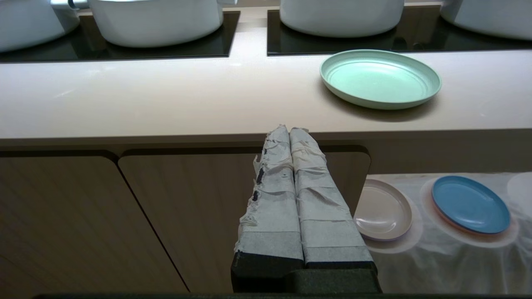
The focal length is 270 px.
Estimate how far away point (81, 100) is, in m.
0.473
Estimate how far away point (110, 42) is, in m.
0.640
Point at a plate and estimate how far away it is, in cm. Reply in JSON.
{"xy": [380, 77], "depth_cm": 49.9}
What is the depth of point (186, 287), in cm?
72.6
